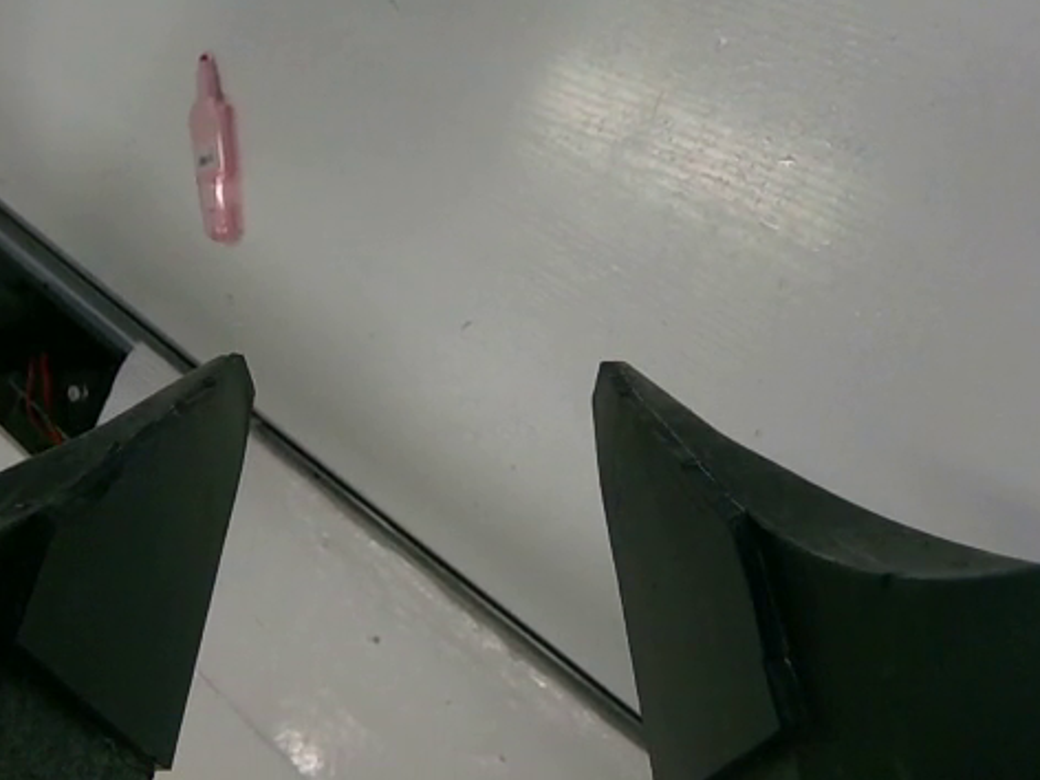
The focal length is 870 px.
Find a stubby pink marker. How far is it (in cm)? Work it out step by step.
Position in the image: (214, 117)
Endpoints: (205, 53), (223, 240)
Size in pixels = sqrt((223 - 205)^2 + (240 - 53)^2) = 188 px
True size: about 11.7 cm
Depth = focal length * true size / size in pixels = 870 * 11.7 / 188 = 54.1 cm
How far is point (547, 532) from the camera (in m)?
0.406
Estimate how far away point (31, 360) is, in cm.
58.2
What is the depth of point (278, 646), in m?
0.478
